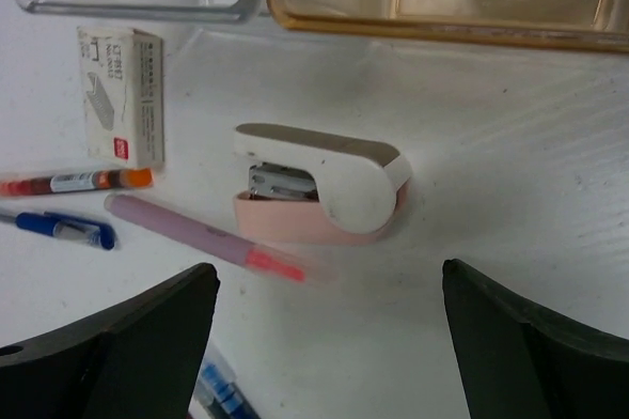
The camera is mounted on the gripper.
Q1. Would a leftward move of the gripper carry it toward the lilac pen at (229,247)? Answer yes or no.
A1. Yes.

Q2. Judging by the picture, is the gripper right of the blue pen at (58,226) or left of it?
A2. right

